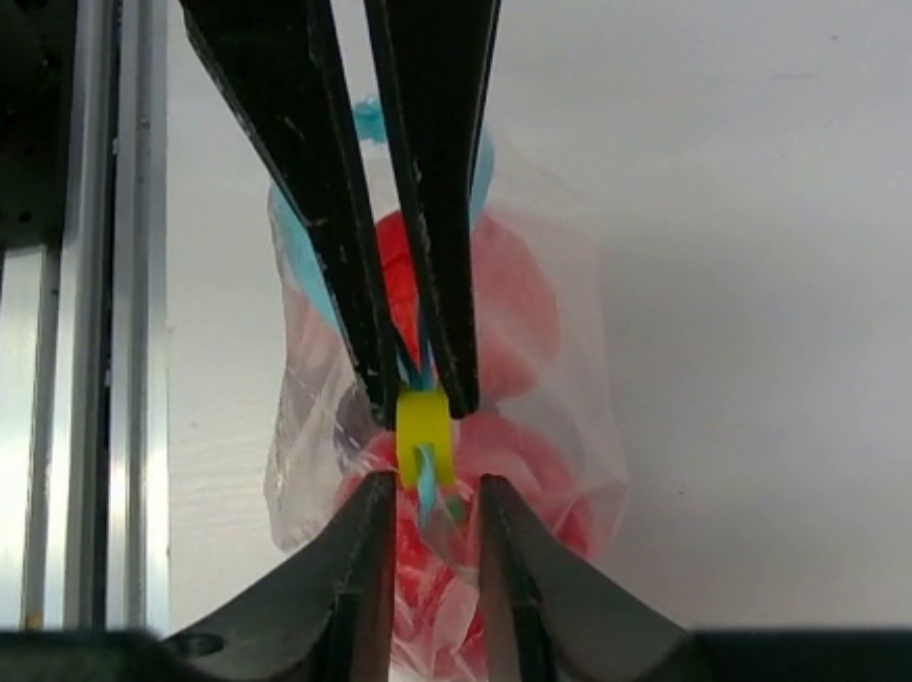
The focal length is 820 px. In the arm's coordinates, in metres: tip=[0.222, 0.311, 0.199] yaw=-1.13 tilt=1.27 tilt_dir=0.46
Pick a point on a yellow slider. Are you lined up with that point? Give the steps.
Yellow slider: at (424, 436)
Going straight down, the gripper lands at: (477, 617)
Gap right in the image ≈ 0.001 m
Gap up in the image ≈ 0.003 m
Image right, in the arm's axes = (cos(yaw), sin(yaw)) = (cos(-1.13), sin(-1.13)) = (0.427, -0.904)
Image up, in the arm's axes = (-sin(yaw), cos(yaw)) = (0.904, 0.427)
Move = gap right × image right + gap up × image up = 0.001 × (0.427, -0.904) + 0.003 × (0.904, 0.427) = (0.003, 0.000) m
New position = tip + move = (0.222, 0.311) + (0.003, 0.000) = (0.225, 0.311) m
Length of the move = √(0.003² + 0.000²) = 0.003 m
Lined up (within 0.02 m)? 0.003 < 0.02, so yes
